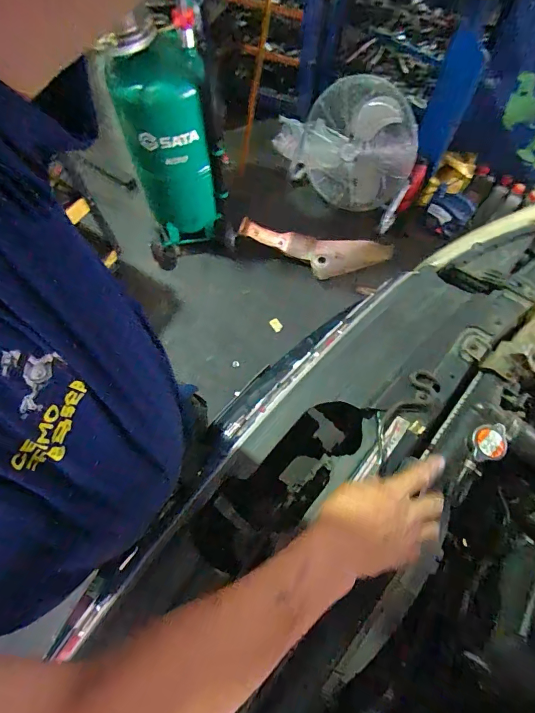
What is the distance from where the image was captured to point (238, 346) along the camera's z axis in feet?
5.813

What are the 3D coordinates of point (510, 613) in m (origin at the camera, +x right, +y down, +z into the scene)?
(0.326, 0.344, 0.527)

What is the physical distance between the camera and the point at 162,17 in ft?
4.149

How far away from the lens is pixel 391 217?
1.927m

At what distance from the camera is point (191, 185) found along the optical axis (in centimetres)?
167.7

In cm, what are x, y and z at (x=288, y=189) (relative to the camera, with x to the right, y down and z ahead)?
(12.0, -95.8, 225.7)

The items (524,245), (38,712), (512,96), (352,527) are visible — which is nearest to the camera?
(38,712)

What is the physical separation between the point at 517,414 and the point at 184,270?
1.613 metres

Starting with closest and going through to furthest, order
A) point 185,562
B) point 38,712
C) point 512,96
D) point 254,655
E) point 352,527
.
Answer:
point 38,712 → point 254,655 → point 352,527 → point 185,562 → point 512,96

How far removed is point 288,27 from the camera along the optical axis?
1.900 meters

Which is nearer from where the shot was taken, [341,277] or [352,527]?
[352,527]

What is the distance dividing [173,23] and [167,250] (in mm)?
851

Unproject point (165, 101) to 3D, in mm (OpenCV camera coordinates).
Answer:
(-335, -833, 1285)

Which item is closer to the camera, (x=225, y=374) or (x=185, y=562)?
(x=185, y=562)

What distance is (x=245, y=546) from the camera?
1.761 feet

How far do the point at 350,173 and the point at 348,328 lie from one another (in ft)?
4.936

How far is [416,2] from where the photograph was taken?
5.530 ft

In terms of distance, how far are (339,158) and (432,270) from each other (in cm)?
140.3

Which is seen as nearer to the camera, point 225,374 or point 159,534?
point 159,534

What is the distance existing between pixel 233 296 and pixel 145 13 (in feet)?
3.449

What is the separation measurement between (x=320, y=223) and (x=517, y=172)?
964 mm

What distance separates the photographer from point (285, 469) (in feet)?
1.943

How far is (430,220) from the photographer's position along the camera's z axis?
6.293 ft
